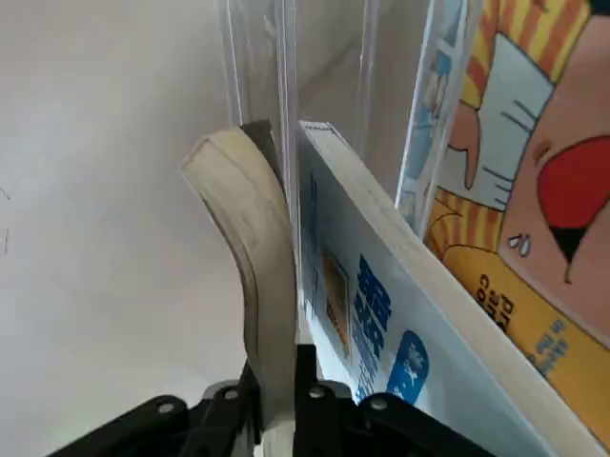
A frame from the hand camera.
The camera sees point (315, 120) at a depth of 31.2 cm.
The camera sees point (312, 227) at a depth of 23.9 cm.
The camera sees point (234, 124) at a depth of 32.1 cm.
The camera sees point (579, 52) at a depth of 8.1 cm.
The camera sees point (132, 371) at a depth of 59.4 cm.
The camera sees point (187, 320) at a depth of 50.2 cm.
